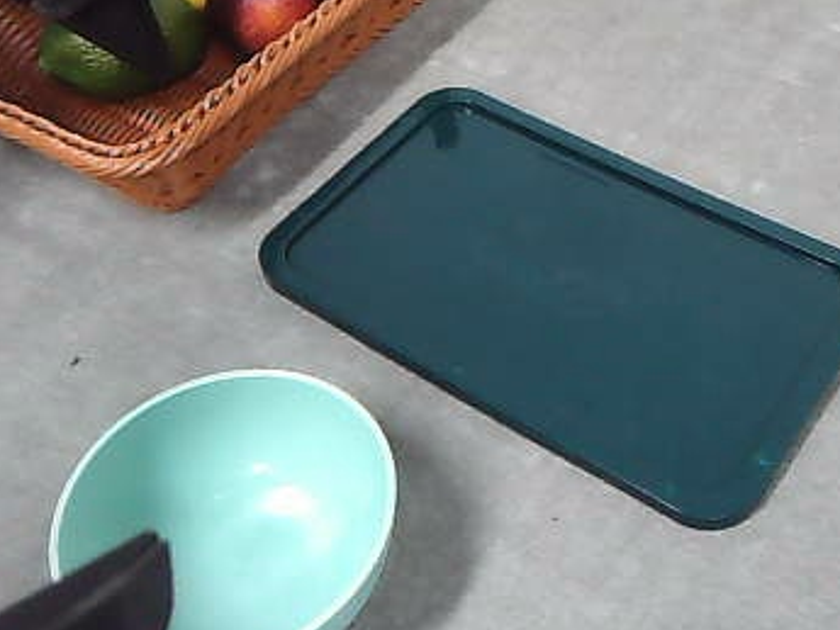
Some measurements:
In this picture, the bowl @ [259, 468] is positioned, with respect to the dark tray @ [636, 322], to the left.
The way the dark tray @ [636, 322] must go, vertically in the frame, to land at the bowl @ [259, 468] is down.
